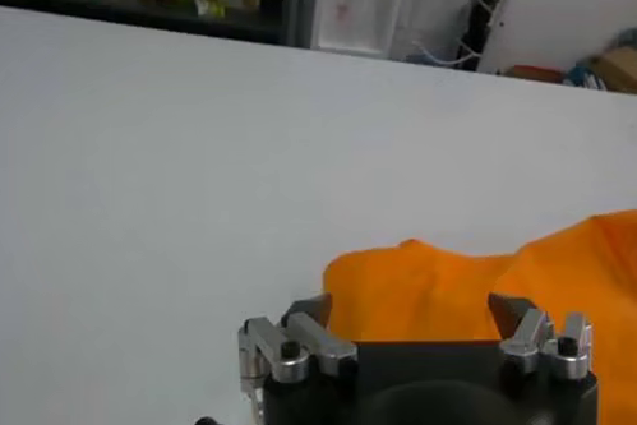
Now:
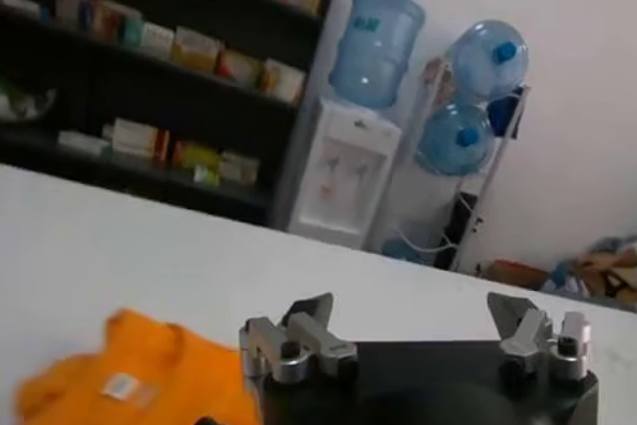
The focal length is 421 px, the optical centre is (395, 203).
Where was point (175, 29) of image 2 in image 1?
out of view
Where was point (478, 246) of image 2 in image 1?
[499, 52]
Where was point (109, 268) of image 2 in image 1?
[245, 111]
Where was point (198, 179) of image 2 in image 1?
[202, 13]
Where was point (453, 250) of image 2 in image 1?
[477, 59]
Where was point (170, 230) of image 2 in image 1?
[267, 68]
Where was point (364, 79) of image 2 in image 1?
out of view
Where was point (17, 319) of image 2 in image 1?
[212, 163]
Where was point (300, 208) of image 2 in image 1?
[318, 33]
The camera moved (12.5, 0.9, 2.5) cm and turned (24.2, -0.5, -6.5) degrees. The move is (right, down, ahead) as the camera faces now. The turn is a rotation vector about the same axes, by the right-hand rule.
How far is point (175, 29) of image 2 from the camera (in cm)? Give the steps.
In image 1: out of view, so can't triangulate
Depth by eye: about 154.1 cm
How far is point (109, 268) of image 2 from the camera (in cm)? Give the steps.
In image 1: (245, 111)
Lens distortion: small
Corrected for the turn = (245, 111) rotated by (-24.2, 0.5, 6.5) degrees = (252, 275)
Parallax in x = 252 - 109 = 143 px
Pixels from centre = 252 - 395 = -143 px
Depth = (focal length * move right - pixels from centre * move ahead) / parallax = (421 * 12.5 - (-143) * 2.5) / 143 = (5262.5 - (-357.5)) / 143 = 5620 / 143 = 39.3 cm
